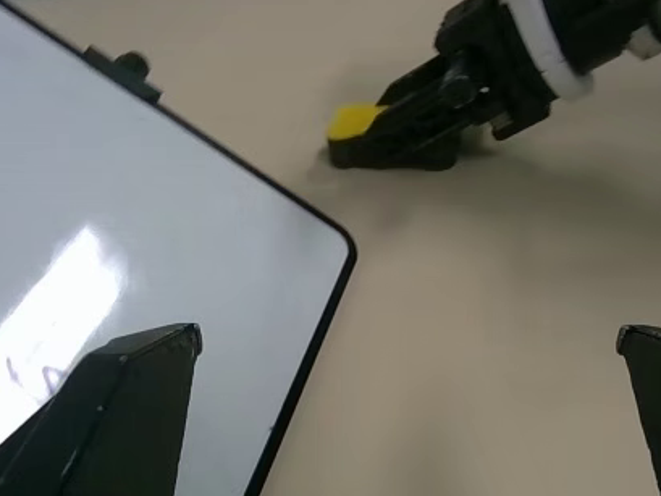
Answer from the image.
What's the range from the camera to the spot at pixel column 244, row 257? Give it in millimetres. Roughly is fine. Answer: 293 millimetres
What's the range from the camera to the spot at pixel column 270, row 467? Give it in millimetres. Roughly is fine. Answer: 242 millimetres
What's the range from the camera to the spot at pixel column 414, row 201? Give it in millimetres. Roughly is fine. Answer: 353 millimetres
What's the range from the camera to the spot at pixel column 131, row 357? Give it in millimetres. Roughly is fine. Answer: 76 millimetres
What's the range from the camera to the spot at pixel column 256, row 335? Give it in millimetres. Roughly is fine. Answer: 272 millimetres
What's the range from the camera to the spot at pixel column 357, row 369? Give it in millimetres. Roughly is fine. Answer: 272 millimetres
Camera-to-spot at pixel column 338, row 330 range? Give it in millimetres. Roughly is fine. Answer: 292 millimetres
